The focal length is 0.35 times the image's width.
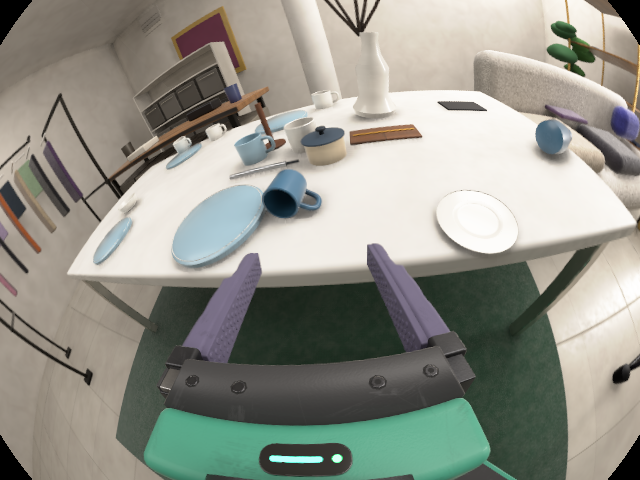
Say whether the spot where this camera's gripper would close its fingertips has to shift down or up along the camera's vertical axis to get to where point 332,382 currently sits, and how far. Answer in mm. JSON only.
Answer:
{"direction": "down", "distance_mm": 23}

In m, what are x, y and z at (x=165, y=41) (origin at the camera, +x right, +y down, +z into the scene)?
(-2.936, -3.773, 2.347)

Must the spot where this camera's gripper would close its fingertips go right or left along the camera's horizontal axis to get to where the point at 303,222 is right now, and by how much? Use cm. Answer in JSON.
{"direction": "left", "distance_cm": 2.4}

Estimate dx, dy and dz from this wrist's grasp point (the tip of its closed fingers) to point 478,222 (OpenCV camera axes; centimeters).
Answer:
(25.1, -4.1, 12.2)

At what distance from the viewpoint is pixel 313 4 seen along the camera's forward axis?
3.940ft

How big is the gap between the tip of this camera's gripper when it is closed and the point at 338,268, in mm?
154

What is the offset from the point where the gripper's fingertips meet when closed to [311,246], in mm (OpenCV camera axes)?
(-8, -4, 184)

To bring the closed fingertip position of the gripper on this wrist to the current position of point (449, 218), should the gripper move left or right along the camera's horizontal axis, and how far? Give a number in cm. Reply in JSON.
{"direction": "right", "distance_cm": 20.4}

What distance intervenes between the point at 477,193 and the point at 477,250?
13.5cm

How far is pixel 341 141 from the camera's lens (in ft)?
1.630

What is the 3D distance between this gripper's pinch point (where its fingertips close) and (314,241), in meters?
0.190

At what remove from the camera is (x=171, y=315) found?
1.253 meters

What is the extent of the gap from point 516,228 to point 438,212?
137 millimetres

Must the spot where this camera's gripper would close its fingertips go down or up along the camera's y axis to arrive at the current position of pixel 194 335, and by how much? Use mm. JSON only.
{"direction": "down", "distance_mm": 27}

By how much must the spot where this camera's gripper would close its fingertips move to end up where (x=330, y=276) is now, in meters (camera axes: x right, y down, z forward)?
(0.020, 0.039, 0.159)

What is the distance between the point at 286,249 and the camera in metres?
0.361

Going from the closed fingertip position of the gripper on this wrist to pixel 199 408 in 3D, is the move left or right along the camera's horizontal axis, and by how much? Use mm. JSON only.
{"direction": "left", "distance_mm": 26}

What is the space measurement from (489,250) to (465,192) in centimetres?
13.2

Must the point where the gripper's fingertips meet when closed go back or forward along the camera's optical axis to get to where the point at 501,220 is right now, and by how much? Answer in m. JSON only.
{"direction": "forward", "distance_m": 0.108}

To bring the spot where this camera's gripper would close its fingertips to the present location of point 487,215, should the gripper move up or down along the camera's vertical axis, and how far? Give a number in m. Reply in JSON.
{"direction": "up", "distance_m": 0.054}
